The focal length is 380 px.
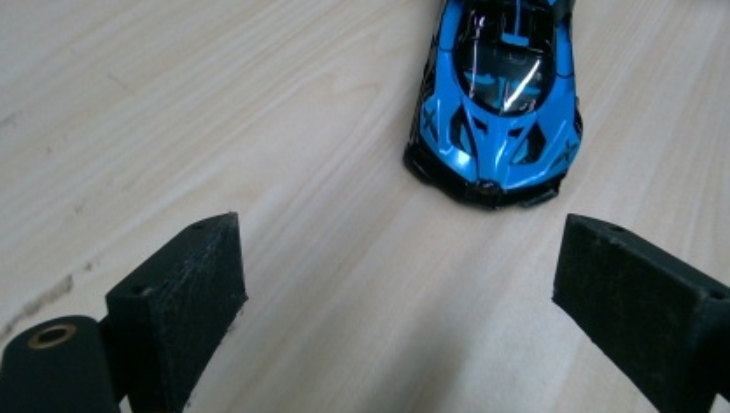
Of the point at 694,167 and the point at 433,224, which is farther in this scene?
the point at 694,167

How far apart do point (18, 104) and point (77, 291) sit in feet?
0.324

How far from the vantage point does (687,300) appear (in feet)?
0.198

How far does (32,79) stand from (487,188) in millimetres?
211

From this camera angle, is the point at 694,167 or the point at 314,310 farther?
the point at 694,167

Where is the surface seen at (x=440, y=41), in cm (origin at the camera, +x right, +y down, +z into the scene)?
(3.4, -7.5, 17.2)

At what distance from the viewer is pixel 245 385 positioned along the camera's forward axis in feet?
0.406

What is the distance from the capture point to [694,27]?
226 mm

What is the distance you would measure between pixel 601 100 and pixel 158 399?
0.221 metres

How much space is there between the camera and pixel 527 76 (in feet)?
0.531

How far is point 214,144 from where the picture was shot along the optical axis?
166 millimetres

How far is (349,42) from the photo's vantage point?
0.201m

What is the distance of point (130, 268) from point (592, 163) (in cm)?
19.9

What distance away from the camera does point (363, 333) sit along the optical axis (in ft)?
0.438

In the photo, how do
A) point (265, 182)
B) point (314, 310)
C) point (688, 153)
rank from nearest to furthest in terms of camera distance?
1. point (314, 310)
2. point (265, 182)
3. point (688, 153)

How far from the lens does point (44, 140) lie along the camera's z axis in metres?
0.161

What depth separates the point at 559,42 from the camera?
0.171 m

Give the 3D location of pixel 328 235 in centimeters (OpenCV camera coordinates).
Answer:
(-1.4, 1.1, 15.0)

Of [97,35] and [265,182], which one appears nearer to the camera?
[265,182]

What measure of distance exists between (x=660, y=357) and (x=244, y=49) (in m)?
0.201

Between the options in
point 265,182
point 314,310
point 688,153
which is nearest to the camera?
point 314,310

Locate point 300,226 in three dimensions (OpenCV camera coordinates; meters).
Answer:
(-0.026, 0.008, 0.151)

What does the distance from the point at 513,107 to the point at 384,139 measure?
5.6 centimetres
